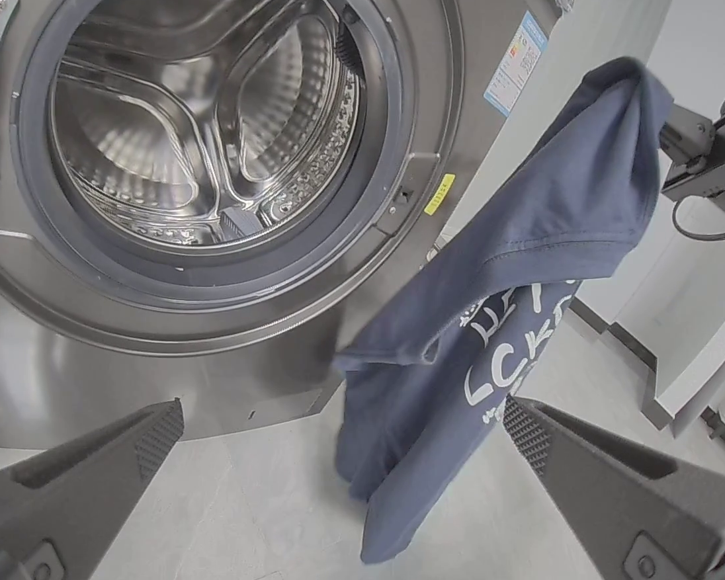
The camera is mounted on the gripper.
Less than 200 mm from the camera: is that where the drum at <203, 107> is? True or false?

false

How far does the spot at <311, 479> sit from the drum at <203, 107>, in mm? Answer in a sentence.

The distance of the drum at <203, 107> from the spot at <311, 479> is about 624 mm.

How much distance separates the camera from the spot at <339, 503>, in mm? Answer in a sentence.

In this image, the depth of the spot at <339, 503> is roughly 540 mm.

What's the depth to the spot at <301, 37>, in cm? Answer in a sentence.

The camera sees the spot at <301, 37> at a depth of 44.1 cm.

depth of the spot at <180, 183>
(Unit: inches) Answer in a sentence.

From the viewpoint of this photo, the spot at <180, 183> is 19.7 in away.

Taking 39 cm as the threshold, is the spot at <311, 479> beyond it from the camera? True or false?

true

